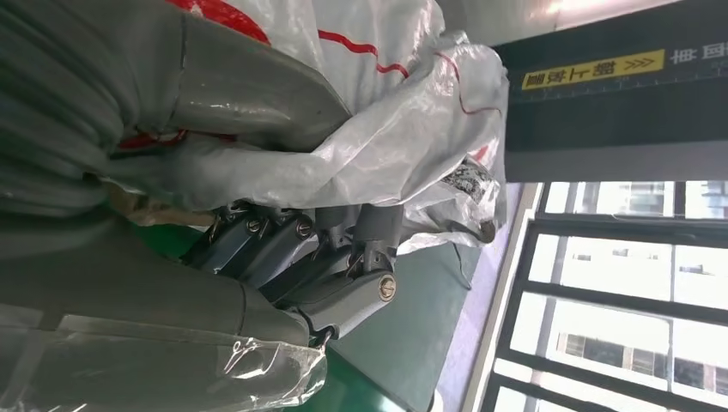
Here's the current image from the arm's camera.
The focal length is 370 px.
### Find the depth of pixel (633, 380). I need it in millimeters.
Approximately 1986 millimeters.

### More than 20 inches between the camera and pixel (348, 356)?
no

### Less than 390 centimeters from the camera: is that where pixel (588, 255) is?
yes

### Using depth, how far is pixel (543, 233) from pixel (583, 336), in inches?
Somewhere around 29.6 inches.

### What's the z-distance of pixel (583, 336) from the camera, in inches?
It's about 86.9 inches away.

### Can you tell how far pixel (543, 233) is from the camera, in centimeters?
Looks like 267.4 centimeters.

